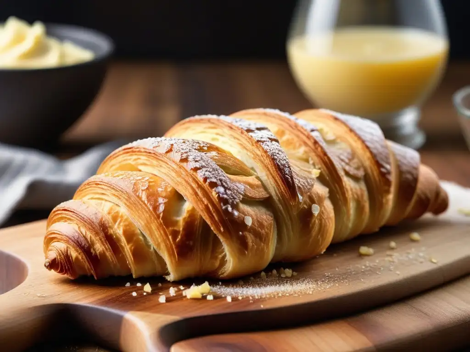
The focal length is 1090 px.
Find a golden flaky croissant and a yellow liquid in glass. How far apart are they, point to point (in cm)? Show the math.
Golden flaky croissant: pixel (238, 196), depth ≈ 39.5 cm
Yellow liquid in glass: pixel (367, 68), depth ≈ 60.6 cm
Offset in the image plane ≈ 9.9 cm
Depth offset = 60.6 - 39.5 = 21.1 cm
Straight-line distance = sqrt(offset in the image plane^2 + depth offset^2) = sqrt(9.9^2 + 21.1^2) = 23.3 cm
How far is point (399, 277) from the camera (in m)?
0.407
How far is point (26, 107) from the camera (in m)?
0.586
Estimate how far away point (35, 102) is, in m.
0.586
